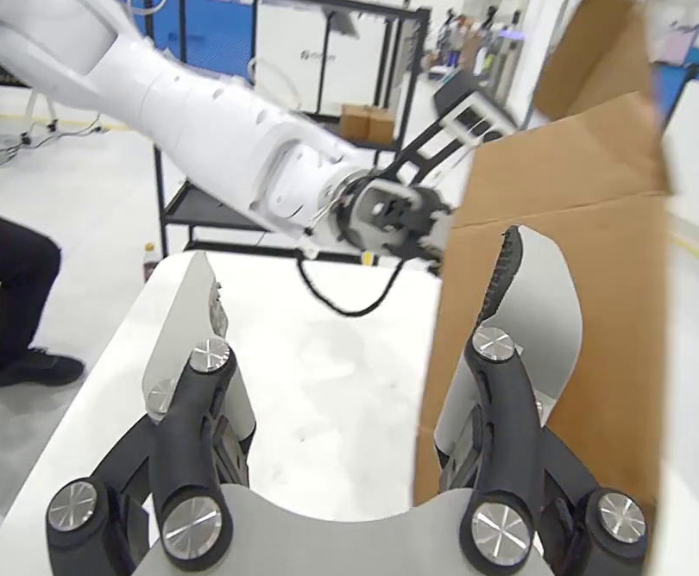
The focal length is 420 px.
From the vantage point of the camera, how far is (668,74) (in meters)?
2.567

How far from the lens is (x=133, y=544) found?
0.240 ft

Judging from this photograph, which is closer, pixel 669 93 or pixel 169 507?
pixel 169 507

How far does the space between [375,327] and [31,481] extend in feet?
1.160

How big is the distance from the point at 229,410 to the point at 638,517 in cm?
7.7

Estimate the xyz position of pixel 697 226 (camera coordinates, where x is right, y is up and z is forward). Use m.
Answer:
(2.202, 0.371, 2.497)

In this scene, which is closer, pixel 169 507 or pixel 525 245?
pixel 169 507

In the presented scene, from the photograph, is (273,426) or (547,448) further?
(273,426)

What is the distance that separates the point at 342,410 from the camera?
0.428 metres

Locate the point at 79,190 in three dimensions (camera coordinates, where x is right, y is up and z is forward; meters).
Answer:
(-1.392, 0.489, 2.113)

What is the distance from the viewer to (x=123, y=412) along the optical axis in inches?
15.57

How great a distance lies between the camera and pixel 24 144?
255.9cm

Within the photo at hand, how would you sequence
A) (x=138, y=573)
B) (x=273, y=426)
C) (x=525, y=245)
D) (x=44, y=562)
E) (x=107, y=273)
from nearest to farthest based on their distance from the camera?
1. (x=138, y=573)
2. (x=525, y=245)
3. (x=44, y=562)
4. (x=273, y=426)
5. (x=107, y=273)

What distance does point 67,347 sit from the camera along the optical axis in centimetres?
124.7

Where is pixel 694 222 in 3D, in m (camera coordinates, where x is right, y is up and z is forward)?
(2.193, 0.401, 2.512)

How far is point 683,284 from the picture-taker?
2.162m

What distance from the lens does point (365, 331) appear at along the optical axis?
1.746 ft

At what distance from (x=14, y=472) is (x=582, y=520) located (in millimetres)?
1151

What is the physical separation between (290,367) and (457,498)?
16.28 inches

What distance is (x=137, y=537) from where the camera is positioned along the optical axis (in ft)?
0.248

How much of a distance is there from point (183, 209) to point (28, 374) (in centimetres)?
54.0

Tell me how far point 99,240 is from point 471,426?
6.575ft

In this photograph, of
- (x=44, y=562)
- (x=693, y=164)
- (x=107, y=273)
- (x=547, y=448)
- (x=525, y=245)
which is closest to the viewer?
(x=547, y=448)
